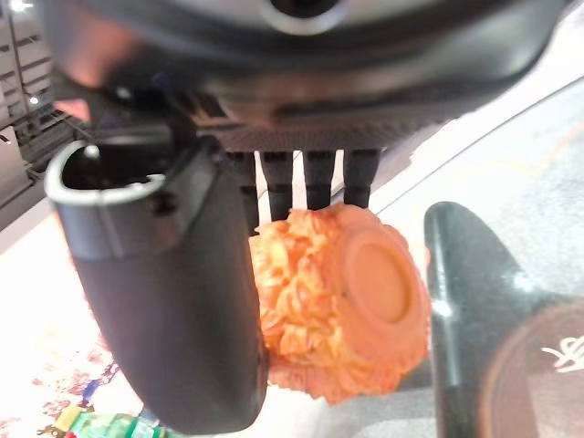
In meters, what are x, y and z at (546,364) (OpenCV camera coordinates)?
(0.125, 0.069, 0.134)

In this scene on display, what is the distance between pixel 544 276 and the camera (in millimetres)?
158

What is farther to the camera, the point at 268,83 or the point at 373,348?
the point at 373,348

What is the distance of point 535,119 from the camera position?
0.761ft

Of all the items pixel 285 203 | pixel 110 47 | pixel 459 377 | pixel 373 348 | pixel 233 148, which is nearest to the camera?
pixel 110 47

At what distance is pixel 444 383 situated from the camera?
0.580 ft

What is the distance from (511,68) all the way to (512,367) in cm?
16.5

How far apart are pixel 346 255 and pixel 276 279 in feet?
0.087

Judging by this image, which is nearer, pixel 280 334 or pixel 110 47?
pixel 110 47

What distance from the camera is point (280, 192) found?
12.6 centimetres

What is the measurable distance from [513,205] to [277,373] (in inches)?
8.47

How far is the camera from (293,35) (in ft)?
0.132

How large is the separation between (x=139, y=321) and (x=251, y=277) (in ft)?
0.081

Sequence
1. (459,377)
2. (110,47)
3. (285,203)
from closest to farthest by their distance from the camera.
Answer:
(110,47)
(285,203)
(459,377)

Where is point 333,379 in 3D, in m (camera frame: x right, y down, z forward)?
(0.013, 0.049, 0.088)

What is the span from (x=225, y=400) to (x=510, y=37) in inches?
3.51

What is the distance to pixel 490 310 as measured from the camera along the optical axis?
0.177m

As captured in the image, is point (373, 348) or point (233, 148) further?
point (373, 348)

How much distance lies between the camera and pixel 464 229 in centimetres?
23.7

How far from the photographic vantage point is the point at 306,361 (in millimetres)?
87

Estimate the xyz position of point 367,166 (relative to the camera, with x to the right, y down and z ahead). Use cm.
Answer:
(3.3, -2.6, 12.1)

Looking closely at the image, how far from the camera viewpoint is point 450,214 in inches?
10.47

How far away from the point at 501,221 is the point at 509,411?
0.130 m
